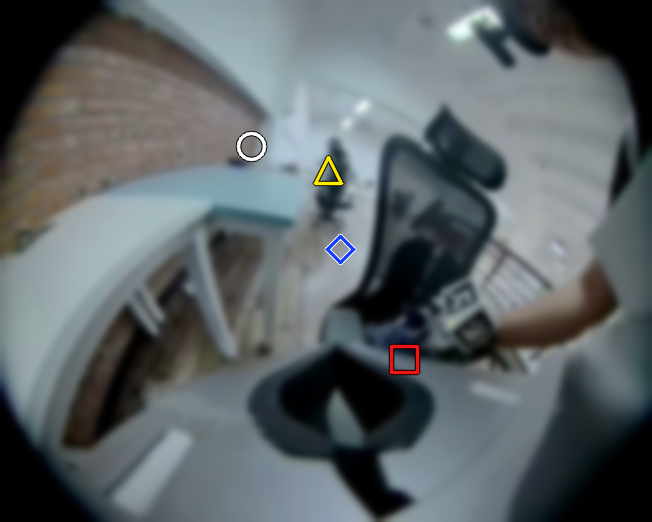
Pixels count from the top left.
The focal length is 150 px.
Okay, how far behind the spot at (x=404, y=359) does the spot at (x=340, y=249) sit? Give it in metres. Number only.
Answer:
1.936
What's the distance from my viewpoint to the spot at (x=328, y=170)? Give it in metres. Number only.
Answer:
1.863
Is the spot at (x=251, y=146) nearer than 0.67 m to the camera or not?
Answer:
No.
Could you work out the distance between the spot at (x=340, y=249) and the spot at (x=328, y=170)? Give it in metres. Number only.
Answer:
1.084
